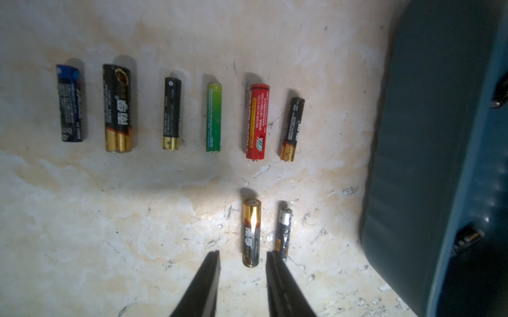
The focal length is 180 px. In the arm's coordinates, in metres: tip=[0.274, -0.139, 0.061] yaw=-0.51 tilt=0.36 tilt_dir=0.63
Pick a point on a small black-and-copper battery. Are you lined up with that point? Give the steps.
Small black-and-copper battery: pixel (251, 204)
Going straight down, the gripper lands at: (238, 217)
Gap right in the picture ≈ 0.009 m
Gap up in the picture ≈ 0.013 m
Picture right, in the arm's axes = (cos(yaw), sin(yaw)) = (cos(-0.51), sin(-0.51)) = (0.873, -0.488)
Picture up, in the arm's axes = (-sin(yaw), cos(yaw)) = (0.488, 0.873)
Move = gap right · picture right + gap up · picture up = 0.009 · (0.873, -0.488) + 0.013 · (0.488, 0.873) = (0.014, 0.007) m
New position = tip + move = (0.274, -0.139) + (0.014, 0.007) = (0.288, -0.132) m
Length of the move = √(0.014² + 0.007²) = 0.016 m
Lined up (within 0.02 m)? 0.016 < 0.02, so yes
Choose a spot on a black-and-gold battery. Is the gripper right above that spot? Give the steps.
Black-and-gold battery: pixel (172, 83)
Going straight down, the gripper lands at: (238, 217)
Gap right in the picture ≈ -0.042 m
Gap up in the picture ≈ 0.091 m
Picture right, in the arm's axes = (cos(yaw), sin(yaw)) = (cos(-0.51), sin(-0.51)) = (0.873, -0.488)
Picture up, in the arm's axes = (-sin(yaw), cos(yaw)) = (0.488, 0.873)
Move = gap right · picture right + gap up · picture up = -0.042 · (0.873, -0.488) + 0.091 · (0.488, 0.873) = (0.008, 0.100) m
New position = tip + move = (0.274, -0.139) + (0.008, 0.100) = (0.282, -0.039) m
Length of the move = √(0.008² + 0.100²) = 0.100 m
Lined up (within 0.02 m)? 0.100 ≥ 0.02, so no
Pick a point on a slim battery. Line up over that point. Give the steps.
Slim battery: pixel (67, 74)
Going straight down, the gripper lands at: (238, 217)
Gap right in the picture ≈ -0.100 m
Gap up in the picture ≈ 0.094 m
Picture right, in the arm's axes = (cos(yaw), sin(yaw)) = (cos(-0.51), sin(-0.51)) = (0.873, -0.488)
Picture up, in the arm's axes = (-sin(yaw), cos(yaw)) = (0.488, 0.873)
Move = gap right · picture right + gap up · picture up = -0.100 · (0.873, -0.488) + 0.094 · (0.488, 0.873) = (-0.041, 0.131) m
New position = tip + move = (0.274, -0.139) + (-0.041, 0.131) = (0.233, -0.008) m
Length of the move = √((-0.041)² + 0.131²) = 0.137 m
Lined up already (within 0.02 m)? 0.137 ≥ 0.02, so no
